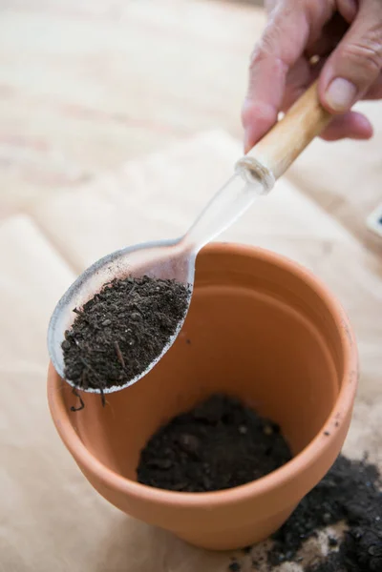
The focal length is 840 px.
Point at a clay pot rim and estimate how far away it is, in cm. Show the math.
Pixel: (265, 480)
Opposite edges: (102, 480), (354, 337)
Size in pixels = √((354 - 102)² + (480 - 337)²) = 290 px
True size ≈ 10.5 cm
Distance from the camera = focal length × true size / size in pixels = 840 × 10.5 / 290 = 30.4 cm
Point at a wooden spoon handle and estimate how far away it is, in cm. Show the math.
Pixel: (289, 135)
Opposite edges: (255, 171), (319, 101)
Size in pixels = √((319 - 255)² + (171 - 101)²) = 95 px
True size ≈ 4.1 cm
Distance from the camera = focal length × true size / size in pixels = 840 × 4.1 / 95 = 36.3 cm
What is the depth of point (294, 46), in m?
0.42
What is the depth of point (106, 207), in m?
0.51
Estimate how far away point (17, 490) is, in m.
0.39
